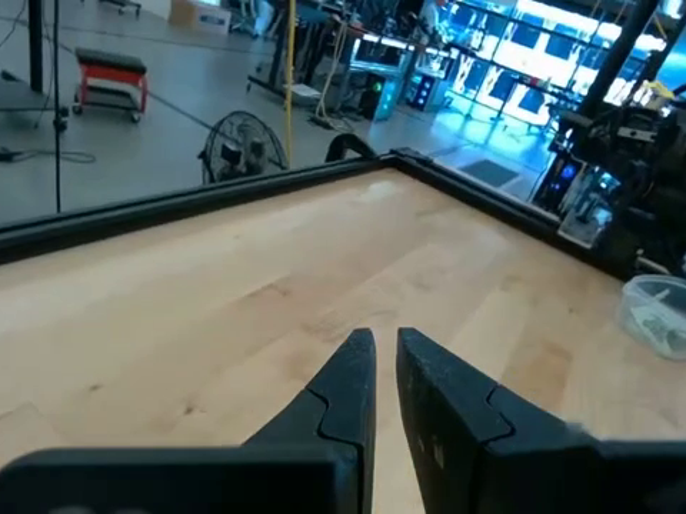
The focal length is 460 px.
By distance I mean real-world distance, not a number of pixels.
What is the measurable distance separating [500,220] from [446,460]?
681 millimetres

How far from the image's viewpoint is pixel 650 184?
602mm

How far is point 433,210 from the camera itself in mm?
653

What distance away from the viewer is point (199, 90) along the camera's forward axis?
4.09 meters

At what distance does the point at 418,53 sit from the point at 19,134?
150.55 inches

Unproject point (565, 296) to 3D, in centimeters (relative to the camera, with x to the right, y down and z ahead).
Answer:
(26.0, 4.6, 54.2)

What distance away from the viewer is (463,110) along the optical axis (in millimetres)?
4919

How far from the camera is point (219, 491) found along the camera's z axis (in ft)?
0.12

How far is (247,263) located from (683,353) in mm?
462

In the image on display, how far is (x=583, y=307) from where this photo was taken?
530 millimetres

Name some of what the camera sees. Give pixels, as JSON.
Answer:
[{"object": "thin slit", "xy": [386, 344]}]

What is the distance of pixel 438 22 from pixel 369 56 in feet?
2.50

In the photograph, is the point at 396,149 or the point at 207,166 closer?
the point at 396,149

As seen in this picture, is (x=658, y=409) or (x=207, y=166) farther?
(x=207, y=166)

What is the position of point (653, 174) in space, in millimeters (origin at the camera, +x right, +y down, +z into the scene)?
(401, -106, 596)

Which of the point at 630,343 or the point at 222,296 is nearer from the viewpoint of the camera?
the point at 222,296

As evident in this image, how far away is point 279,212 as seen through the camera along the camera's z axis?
496mm

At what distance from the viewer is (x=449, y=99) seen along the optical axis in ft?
16.18
